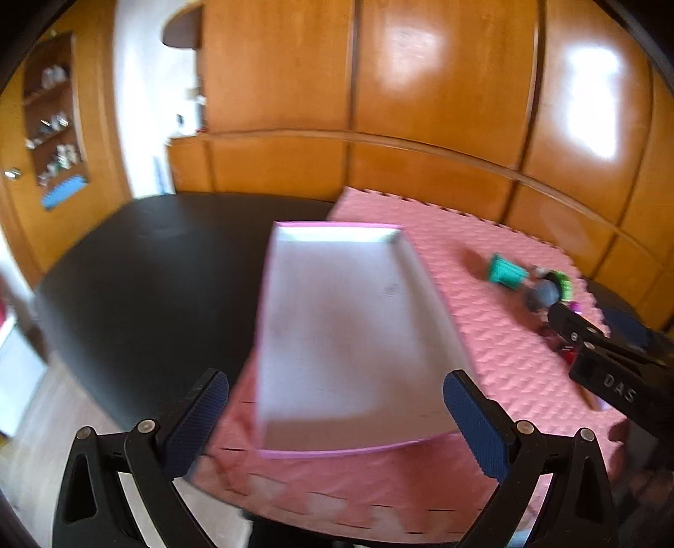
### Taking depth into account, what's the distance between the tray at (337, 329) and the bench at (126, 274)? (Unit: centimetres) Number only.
40.4

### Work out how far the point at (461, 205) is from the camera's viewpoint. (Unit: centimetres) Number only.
50.7

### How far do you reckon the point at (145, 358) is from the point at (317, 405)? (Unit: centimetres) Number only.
21.8

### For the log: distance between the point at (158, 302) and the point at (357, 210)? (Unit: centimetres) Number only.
37.0

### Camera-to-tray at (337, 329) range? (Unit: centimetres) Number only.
25.8

